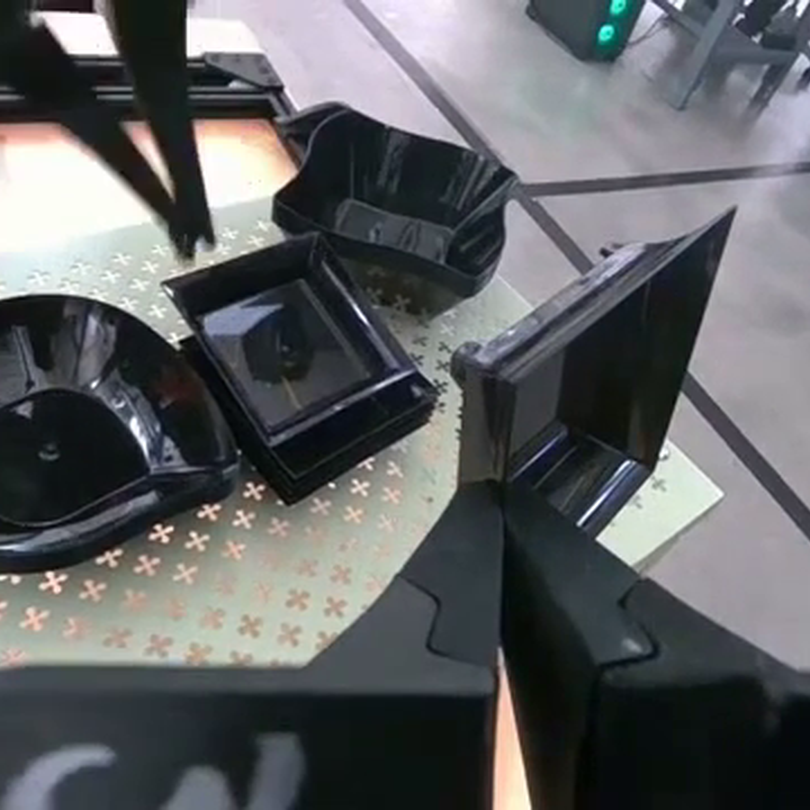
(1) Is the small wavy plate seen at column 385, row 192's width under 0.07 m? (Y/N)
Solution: N
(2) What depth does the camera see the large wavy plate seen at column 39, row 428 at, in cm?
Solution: Somewhere near 22.2 cm.
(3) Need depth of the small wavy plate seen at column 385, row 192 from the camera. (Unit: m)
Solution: About 0.339 m from the camera.
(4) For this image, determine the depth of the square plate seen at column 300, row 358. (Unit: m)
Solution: I'd estimate 0.252 m.
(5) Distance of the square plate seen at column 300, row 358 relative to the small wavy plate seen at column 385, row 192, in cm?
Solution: approx 12.2 cm
